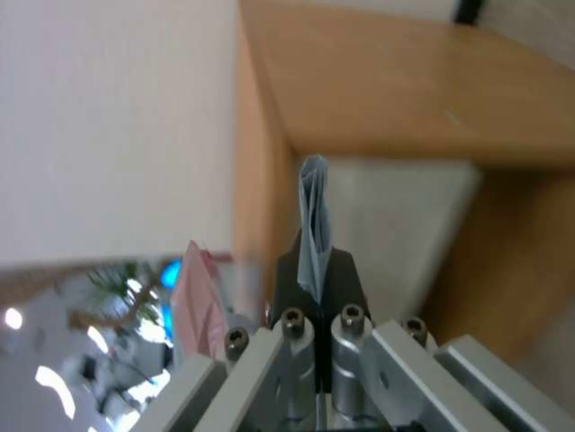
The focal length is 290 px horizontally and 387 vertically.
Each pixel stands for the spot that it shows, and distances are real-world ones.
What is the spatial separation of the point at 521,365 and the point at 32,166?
0.846m

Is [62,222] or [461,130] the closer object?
[461,130]

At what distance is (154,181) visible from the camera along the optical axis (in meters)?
0.556

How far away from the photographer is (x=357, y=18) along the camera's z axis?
1.457ft

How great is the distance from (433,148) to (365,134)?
56 mm

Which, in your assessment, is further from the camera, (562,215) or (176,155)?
(176,155)

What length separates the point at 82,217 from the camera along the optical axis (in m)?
0.557

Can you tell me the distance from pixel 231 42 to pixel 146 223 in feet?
1.063

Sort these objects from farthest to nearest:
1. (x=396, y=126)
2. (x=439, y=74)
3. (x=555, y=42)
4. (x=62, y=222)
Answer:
(x=62, y=222)
(x=555, y=42)
(x=439, y=74)
(x=396, y=126)

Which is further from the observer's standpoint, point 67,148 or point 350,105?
point 67,148

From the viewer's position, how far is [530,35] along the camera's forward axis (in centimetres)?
45.8

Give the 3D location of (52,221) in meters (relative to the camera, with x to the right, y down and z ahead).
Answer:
(-0.449, 0.007, 0.546)

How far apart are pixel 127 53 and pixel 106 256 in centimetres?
33.5

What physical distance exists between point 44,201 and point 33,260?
4.71 inches

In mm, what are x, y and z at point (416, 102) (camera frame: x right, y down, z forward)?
(113, -76, 259)

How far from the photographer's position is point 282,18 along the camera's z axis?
381 millimetres

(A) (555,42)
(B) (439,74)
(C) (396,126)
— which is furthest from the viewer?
(A) (555,42)

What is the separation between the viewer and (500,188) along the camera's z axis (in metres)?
0.428

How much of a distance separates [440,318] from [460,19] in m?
0.420

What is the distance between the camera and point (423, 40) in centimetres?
41.4

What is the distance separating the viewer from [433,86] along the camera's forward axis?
0.965 feet

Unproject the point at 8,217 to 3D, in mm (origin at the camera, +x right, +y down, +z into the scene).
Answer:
(-509, 1, 522)

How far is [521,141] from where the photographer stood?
0.244 metres
